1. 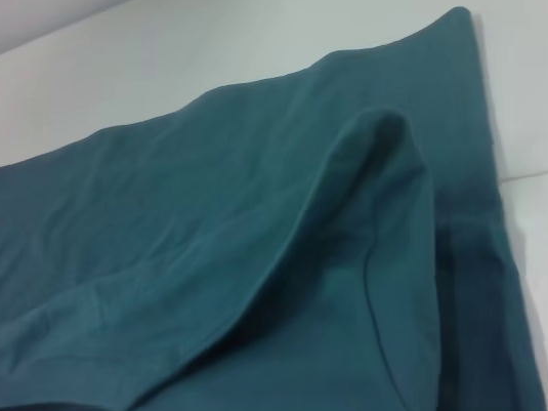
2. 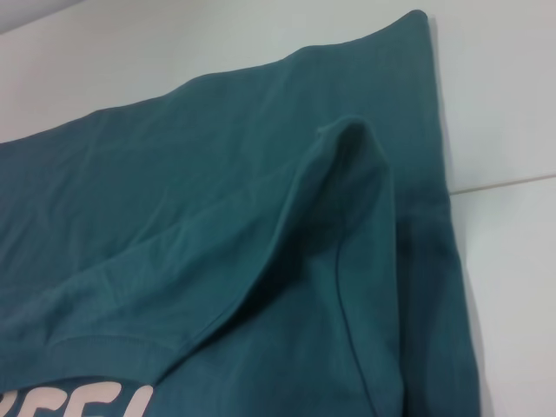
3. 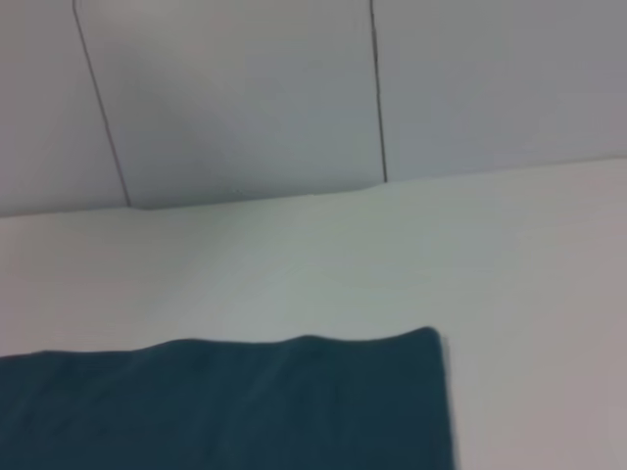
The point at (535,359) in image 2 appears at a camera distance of 24cm.
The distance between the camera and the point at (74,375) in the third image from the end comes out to 36cm.
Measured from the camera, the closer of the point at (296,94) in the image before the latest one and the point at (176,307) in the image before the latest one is the point at (176,307) in the image before the latest one.
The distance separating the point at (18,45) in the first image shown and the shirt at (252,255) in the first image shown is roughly 86cm.
